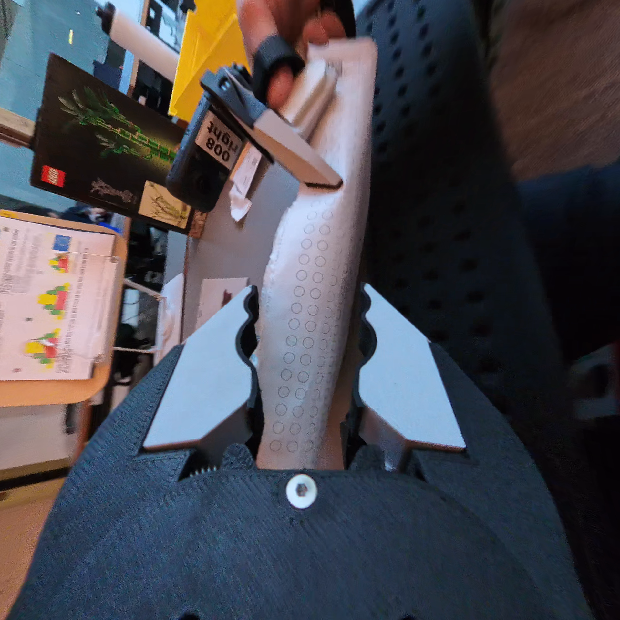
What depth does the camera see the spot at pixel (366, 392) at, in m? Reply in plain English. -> Maybe 0.07 metres.
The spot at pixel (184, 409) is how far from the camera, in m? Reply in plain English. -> 0.07 metres from the camera.
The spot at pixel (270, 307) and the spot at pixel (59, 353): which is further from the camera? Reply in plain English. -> The spot at pixel (59, 353).
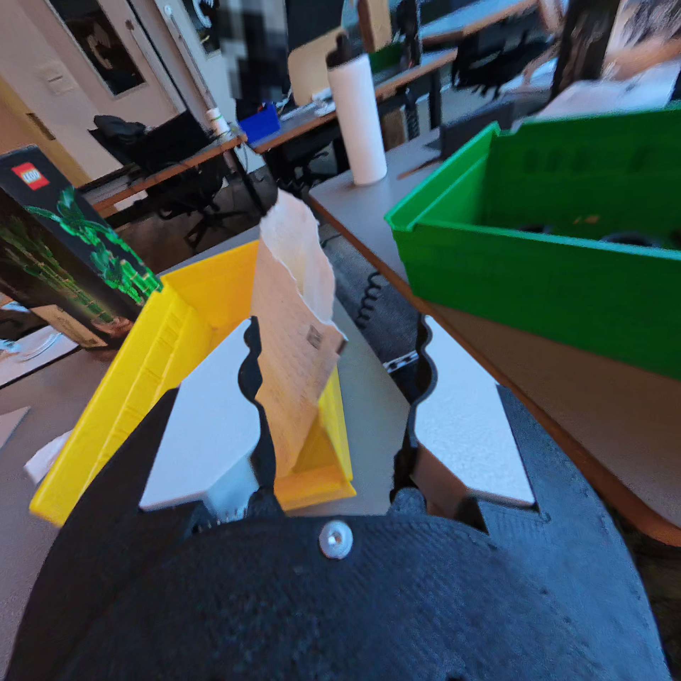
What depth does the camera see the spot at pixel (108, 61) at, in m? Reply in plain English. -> Maybe 2.98 metres.
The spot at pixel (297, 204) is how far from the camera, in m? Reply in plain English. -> 0.25 metres from the camera.
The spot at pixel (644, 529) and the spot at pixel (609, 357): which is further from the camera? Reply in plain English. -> The spot at pixel (609, 357).
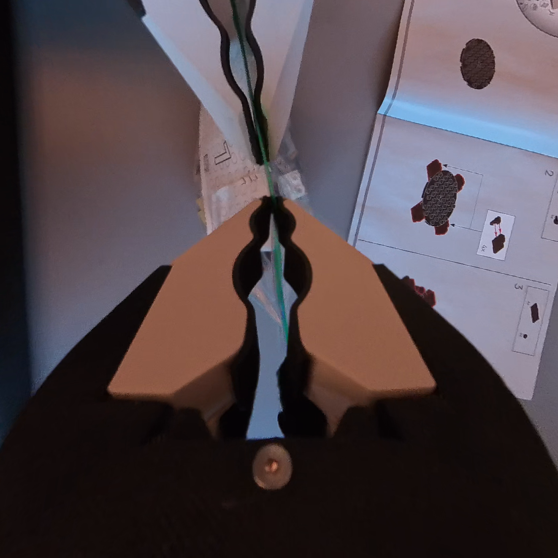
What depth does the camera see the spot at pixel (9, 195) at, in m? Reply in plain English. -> Maybe 0.24 metres.
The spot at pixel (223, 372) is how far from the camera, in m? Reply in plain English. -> 0.07 metres from the camera.
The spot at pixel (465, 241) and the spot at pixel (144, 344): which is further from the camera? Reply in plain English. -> The spot at pixel (465, 241).
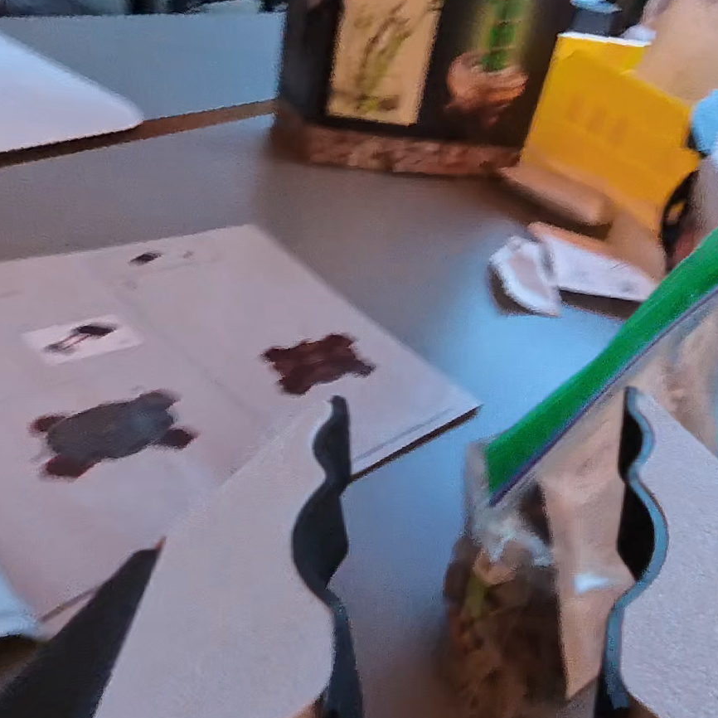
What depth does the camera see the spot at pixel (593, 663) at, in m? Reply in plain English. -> Maybe 0.16 metres.
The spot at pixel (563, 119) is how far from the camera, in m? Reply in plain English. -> 0.58 metres from the camera.
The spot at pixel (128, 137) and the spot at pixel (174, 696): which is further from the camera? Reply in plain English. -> The spot at pixel (128, 137).
